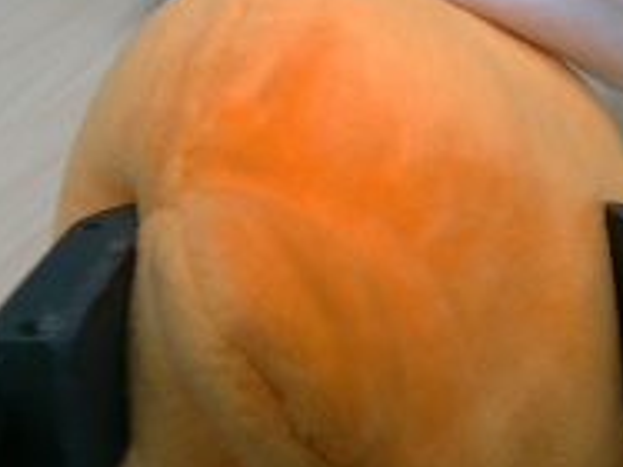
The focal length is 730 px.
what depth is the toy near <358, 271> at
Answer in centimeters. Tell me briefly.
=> Seen from the camera, the toy near <358, 271> lies at a depth of 7.7 centimetres.
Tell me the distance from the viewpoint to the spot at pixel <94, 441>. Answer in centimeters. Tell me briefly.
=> The camera sees the spot at pixel <94, 441> at a depth of 7.3 centimetres.
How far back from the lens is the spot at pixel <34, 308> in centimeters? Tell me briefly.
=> The camera sees the spot at pixel <34, 308> at a depth of 7.0 centimetres.
